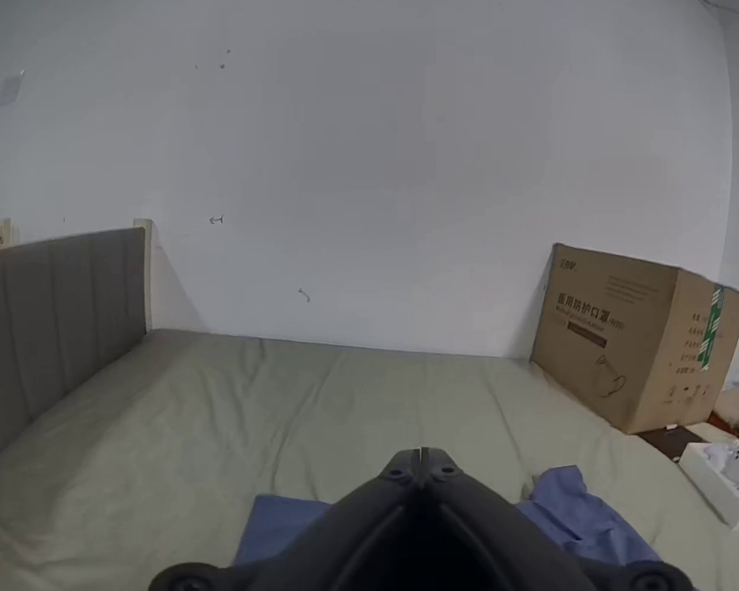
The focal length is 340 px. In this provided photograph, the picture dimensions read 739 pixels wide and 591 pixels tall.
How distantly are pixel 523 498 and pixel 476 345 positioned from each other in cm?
79.9

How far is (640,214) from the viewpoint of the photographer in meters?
1.164

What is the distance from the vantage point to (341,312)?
3.880 feet

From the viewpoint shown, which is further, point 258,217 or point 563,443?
point 258,217

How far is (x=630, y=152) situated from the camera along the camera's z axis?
110.5 cm

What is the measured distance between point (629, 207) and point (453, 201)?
2.772 ft

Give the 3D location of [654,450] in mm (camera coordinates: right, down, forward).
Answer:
(748, 413, 611)

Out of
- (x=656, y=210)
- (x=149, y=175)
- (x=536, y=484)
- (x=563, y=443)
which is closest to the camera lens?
(x=536, y=484)

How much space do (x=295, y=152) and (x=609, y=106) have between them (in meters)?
1.309

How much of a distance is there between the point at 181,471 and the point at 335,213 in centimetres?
87.9

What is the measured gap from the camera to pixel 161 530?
34.9 centimetres

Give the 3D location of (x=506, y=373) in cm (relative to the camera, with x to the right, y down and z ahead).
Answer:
(47.8, 27.5, 109.2)

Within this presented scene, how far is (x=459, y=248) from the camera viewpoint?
1.173m

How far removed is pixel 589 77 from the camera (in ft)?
3.389

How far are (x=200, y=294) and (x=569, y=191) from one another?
1447mm

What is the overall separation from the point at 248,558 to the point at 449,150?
1222 millimetres

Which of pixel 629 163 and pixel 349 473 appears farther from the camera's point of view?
pixel 629 163

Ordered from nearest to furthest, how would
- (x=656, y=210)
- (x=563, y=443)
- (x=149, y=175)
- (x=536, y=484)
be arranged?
(x=536, y=484), (x=563, y=443), (x=149, y=175), (x=656, y=210)

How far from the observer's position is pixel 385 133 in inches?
41.91

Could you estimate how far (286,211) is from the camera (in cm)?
109.4

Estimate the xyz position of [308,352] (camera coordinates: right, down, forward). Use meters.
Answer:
(-0.202, 0.183, 1.079)

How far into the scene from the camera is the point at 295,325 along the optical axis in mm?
1177

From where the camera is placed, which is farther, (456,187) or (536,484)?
(456,187)
